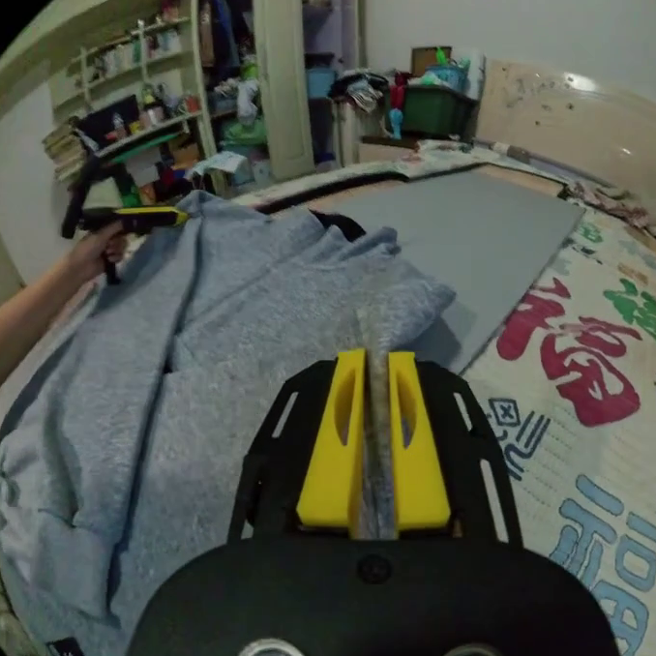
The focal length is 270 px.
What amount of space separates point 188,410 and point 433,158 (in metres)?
1.82

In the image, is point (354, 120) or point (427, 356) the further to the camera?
point (354, 120)

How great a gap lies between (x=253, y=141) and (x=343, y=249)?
10.390 feet

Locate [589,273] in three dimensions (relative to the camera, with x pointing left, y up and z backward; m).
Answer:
(-0.620, 0.154, -0.464)

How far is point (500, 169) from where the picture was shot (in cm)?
131.1

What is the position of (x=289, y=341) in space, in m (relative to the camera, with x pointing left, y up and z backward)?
(0.052, -0.017, -0.376)

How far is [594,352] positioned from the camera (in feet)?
0.98

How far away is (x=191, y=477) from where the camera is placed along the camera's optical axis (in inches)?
9.92

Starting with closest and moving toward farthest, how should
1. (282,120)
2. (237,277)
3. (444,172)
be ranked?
(237,277)
(444,172)
(282,120)

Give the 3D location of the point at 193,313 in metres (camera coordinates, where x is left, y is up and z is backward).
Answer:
(0.237, 0.030, -0.463)

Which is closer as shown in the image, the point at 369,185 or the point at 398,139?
the point at 369,185

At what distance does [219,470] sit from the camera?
0.26 metres

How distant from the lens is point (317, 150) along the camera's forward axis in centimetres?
344.9

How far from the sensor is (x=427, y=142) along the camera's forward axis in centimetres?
167.2

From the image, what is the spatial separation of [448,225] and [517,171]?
131.1cm

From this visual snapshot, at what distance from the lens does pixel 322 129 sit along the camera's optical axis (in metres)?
3.25

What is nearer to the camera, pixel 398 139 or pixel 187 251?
pixel 187 251

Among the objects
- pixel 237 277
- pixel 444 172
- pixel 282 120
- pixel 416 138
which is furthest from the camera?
pixel 282 120

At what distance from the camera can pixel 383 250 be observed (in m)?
0.50

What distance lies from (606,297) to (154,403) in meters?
0.85

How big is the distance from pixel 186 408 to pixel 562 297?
25.83 inches

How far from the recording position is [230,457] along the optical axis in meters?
0.26

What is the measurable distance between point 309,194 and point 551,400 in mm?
924
